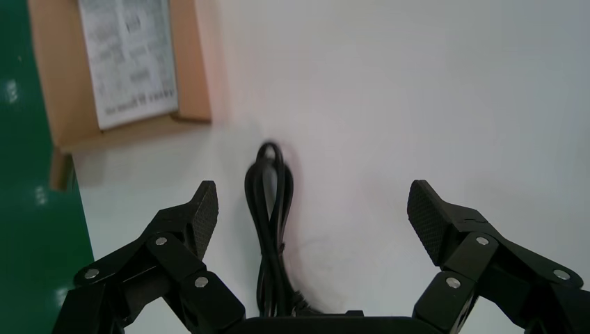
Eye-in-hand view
Operator: Okay, point (570, 94) versus point (348, 303): which one's closer to the camera?
Robot: The closer one is point (570, 94).
Operator: What is the Euclidean distance between point (278, 83) and point (181, 176)?
Robot: Just about 16.0 cm.
Operator: Compute the depth of point (181, 176) in camera coordinates.
Robot: Its depth is about 35.4 cm.
Operator: Which is farther away in this picture, point (278, 83) or point (131, 117)?
Robot: Point (131, 117) lies farther out.
Operator: Measure how much further back point (209, 53) is relative to point (539, 134).
Robot: by 9.1 cm
Operator: Taking depth into account, what's the distance between point (539, 134) and point (131, 117)?
Robot: I'd say 40.5 cm.
